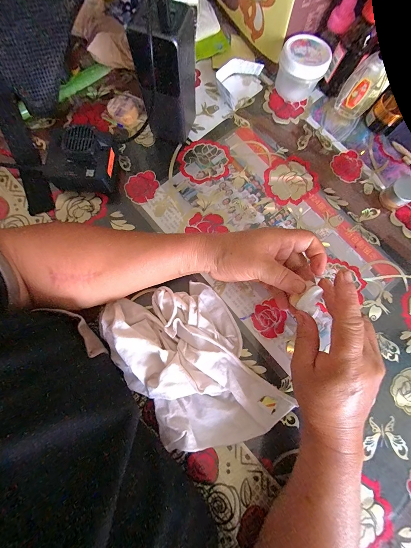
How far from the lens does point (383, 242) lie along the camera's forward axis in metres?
0.314

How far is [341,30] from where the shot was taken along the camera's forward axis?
31.3cm

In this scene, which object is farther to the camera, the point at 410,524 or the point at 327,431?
the point at 410,524

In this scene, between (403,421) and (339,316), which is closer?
(339,316)

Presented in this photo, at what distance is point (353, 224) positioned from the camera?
1.041 ft

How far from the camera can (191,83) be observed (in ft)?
0.951

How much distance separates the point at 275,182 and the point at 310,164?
59 millimetres

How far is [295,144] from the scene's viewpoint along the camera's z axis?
0.342m

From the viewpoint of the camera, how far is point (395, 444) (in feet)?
0.856

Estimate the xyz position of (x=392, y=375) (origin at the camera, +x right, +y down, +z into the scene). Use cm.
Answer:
(22.5, 12.1, 27.8)

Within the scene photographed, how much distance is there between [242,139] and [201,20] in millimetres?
195

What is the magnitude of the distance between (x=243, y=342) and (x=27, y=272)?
23.6cm

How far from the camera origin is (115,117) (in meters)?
0.331

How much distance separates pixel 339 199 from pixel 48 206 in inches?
15.69

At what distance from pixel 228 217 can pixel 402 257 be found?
23.9cm

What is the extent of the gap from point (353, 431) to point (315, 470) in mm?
50

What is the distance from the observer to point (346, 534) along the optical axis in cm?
18.4

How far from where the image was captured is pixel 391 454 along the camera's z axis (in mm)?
258

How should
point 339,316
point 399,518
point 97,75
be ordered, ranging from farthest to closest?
point 97,75
point 399,518
point 339,316

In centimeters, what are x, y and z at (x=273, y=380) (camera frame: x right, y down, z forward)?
(8.0, 12.5, 27.2)

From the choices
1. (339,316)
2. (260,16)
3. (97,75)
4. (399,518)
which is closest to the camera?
(339,316)

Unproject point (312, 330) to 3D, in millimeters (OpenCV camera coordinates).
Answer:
(100, 53, 215)
